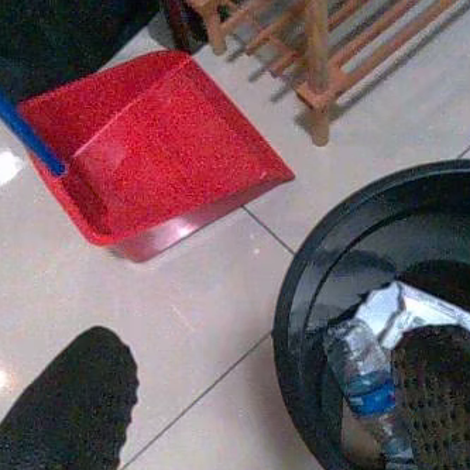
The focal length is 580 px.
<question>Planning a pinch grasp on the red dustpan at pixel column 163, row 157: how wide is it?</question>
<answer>26.1 cm</answer>
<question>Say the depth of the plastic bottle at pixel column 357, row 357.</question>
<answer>61.9 cm</answer>
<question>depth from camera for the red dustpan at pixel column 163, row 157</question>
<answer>78.2 cm</answer>
